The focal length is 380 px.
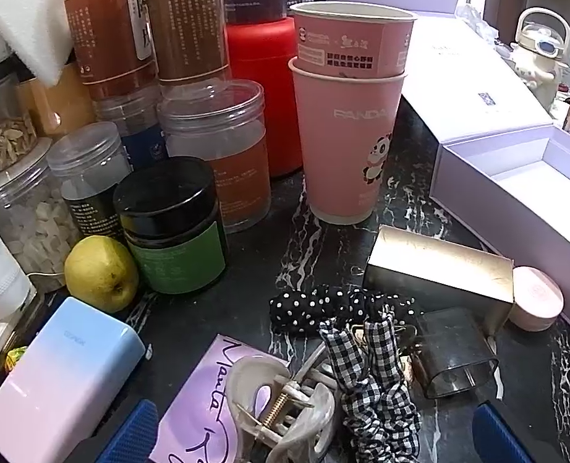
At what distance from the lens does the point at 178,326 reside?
0.251 meters

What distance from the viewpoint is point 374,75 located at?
9.00 inches

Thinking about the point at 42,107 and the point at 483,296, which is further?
the point at 42,107

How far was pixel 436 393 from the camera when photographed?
18.7cm

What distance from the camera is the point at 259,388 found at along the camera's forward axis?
167mm

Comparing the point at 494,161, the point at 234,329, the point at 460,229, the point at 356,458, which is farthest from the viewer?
the point at 494,161

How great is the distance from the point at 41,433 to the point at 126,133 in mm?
220

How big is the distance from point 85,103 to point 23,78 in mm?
62

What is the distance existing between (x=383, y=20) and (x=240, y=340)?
0.734 ft

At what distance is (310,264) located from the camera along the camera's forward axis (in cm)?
28.9

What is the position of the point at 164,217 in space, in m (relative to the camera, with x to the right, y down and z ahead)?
(-0.074, -0.010, 0.226)

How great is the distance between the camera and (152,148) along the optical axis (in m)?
0.291

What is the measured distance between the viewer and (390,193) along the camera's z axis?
1.178 feet

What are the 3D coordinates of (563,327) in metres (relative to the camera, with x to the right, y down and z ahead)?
(0.213, 0.066, 0.227)

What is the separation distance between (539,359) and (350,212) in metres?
0.188

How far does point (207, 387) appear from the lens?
0.197 metres

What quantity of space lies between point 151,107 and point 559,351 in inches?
14.07

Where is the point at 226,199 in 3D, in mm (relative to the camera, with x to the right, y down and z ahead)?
(-46, -25, 296)

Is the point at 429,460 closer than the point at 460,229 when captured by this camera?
Yes

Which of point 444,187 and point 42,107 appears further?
point 444,187

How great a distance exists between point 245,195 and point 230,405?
185mm

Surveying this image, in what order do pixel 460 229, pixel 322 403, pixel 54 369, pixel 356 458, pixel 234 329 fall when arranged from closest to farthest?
pixel 322 403 → pixel 356 458 → pixel 54 369 → pixel 234 329 → pixel 460 229

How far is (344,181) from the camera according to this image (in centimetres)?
29.0
